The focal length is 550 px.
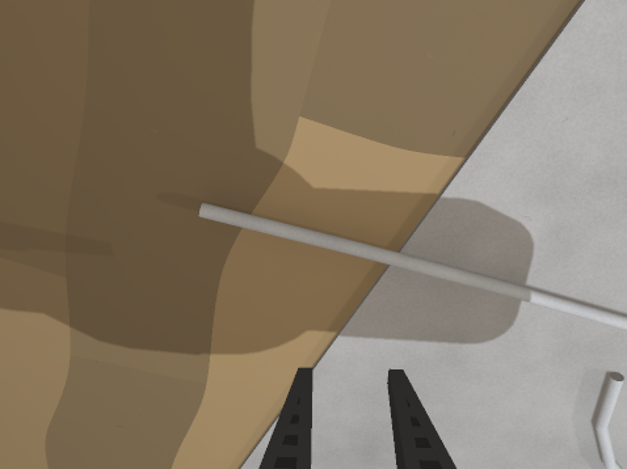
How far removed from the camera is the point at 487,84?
5.79 inches

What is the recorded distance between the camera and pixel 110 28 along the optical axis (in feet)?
0.480

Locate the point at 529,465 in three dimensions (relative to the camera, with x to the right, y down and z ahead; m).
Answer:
(0.088, 0.094, 0.226)

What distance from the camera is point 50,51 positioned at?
151mm

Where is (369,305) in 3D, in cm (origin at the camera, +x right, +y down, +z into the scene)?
(1.9, 2.4, 18.8)

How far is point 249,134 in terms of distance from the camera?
160 mm

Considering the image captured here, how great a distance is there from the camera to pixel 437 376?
20.3cm

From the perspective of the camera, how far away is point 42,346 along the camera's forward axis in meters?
0.214

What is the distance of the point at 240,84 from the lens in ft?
0.499

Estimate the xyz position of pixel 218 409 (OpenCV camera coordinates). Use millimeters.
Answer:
(-39, 71, 225)

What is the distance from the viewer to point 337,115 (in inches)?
6.10

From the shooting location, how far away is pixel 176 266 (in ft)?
0.616
